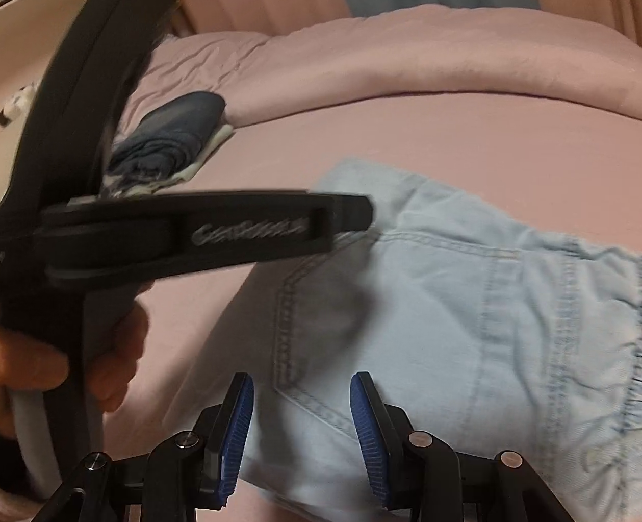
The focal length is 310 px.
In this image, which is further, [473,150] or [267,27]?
[267,27]

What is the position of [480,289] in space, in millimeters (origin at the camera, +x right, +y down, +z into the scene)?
(78, 12, 141)

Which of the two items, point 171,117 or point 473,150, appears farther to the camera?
point 171,117

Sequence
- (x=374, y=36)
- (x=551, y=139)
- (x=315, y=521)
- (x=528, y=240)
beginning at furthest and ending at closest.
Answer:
(x=374, y=36) → (x=551, y=139) → (x=528, y=240) → (x=315, y=521)

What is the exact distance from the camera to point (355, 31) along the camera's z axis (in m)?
0.755

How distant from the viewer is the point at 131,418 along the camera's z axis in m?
0.176

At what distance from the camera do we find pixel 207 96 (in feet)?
1.759

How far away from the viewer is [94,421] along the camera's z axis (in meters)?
0.087

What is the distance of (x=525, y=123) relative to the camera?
0.990 feet

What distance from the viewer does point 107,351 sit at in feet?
0.299

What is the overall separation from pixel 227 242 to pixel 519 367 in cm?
12.6

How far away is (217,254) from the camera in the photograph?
73 millimetres

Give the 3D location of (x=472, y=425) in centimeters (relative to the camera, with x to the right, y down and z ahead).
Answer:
(6.4, 6.6, 10.7)

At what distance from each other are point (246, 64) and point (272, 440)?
3.499 feet

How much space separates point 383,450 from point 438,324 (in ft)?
0.270

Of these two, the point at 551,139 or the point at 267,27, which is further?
the point at 267,27

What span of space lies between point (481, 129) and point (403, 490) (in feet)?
1.220

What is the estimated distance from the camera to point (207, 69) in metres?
0.840

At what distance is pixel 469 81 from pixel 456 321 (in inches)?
16.41

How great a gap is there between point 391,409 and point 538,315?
9.0 cm

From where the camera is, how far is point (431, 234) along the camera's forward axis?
171 millimetres

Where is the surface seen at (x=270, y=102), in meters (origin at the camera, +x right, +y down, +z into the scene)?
(-0.089, -0.297, 0.532)

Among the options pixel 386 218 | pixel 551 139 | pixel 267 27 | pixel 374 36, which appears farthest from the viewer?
pixel 267 27
